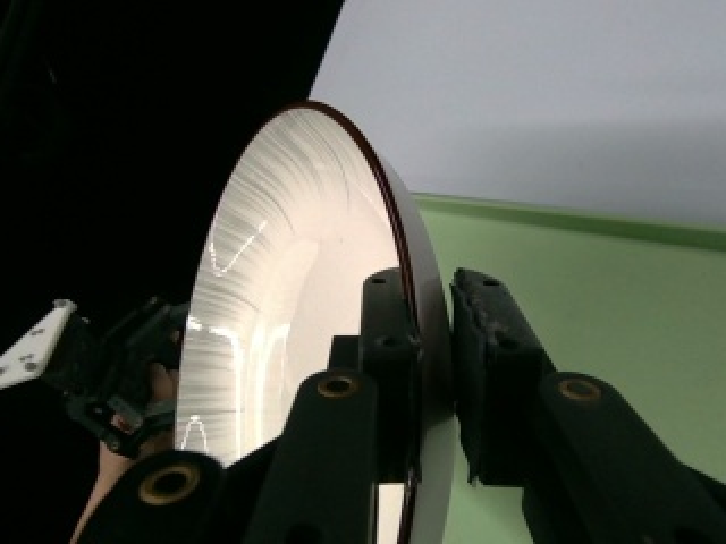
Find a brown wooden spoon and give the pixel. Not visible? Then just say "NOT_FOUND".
NOT_FOUND

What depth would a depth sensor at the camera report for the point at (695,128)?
21 centimetres

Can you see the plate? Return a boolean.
true

